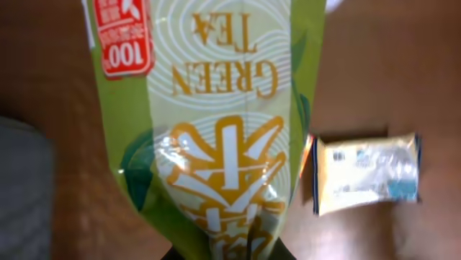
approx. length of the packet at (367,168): 19.7 cm
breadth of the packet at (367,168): 11.4 cm
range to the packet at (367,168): 41.6 cm
